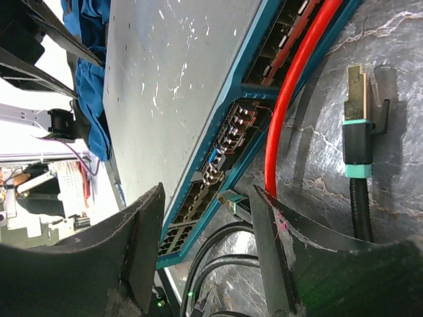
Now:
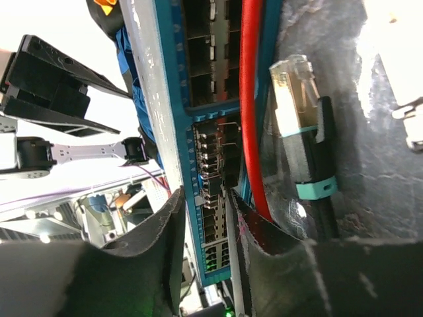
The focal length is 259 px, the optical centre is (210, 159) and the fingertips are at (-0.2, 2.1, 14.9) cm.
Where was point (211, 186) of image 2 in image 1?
[224, 161]
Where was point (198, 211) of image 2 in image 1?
[188, 187]
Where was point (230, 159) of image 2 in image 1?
[246, 141]
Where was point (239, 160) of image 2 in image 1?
[245, 145]
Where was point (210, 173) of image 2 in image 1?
[227, 149]
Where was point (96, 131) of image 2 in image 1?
[48, 88]
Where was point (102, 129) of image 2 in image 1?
[58, 88]
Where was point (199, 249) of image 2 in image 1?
[165, 229]
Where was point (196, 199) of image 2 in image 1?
[194, 174]
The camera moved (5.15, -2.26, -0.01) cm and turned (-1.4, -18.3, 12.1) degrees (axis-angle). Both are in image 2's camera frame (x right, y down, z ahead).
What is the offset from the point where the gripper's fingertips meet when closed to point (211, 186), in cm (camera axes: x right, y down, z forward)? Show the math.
In image 1: (224, 161)
Lens distortion: small
With the camera's turn undone = (224, 161) rotated by (1.4, 18.3, -12.1) degrees = (310, 142)
Shift in x = 310 - 211 = 99 px
Pixels from centre = 310 - 210 = 100 px
Depth = (focal length * move right - pixels from centre * move ahead) / shift = (259 * 5.15 - 100 * (-0.01)) / 99 = (1333.85 - (-1)) / 99 = 1334.85 / 99 = 13.5 cm
Right of the camera = (x - centre x) * depth / focal length = (211 - 210) * 13.5 / 259 = 0.1 cm
Down from the camera = (y - centre y) * depth / focal length = (186 - 159) * 13.5 / 259 = 1.4 cm
Offset = (right, down, depth) - fingertips = (0.1, 1.4, 13.5) - (-0.2, 2.1, 14.9) = (0.3, -0.7, -1.4) cm
Between the fingers? maybe
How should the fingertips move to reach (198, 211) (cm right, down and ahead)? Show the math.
In image 1: (188, 187)
Lens distortion: small
With the camera's turn undone = (188, 187) rotated by (1.4, 18.3, -12.1) degrees = (277, 176)
Shift in x = 277 - 198 = 79 px
Pixels from centre = 277 - 210 = 67 px
Depth = (focal length * move right - pixels from centre * move ahead) / shift = (259 * 5.15 - 67 * (-0.01)) / 79 = (1333.85 - (-0.67)) / 79 = 1334.52 / 79 = 16.9 cm
Right of the camera = (x - centre x) * depth / focal length = (198 - 210) * 16.9 / 259 = -0.8 cm
Down from the camera = (y - centre y) * depth / focal length = (211 - 159) * 16.9 / 259 = 3.4 cm
Offset = (right, down, depth) - fingertips = (-0.8, 3.4, 16.9) - (-0.2, 2.1, 14.9) = (-0.6, 1.3, 2.0) cm
Between the fingers? no
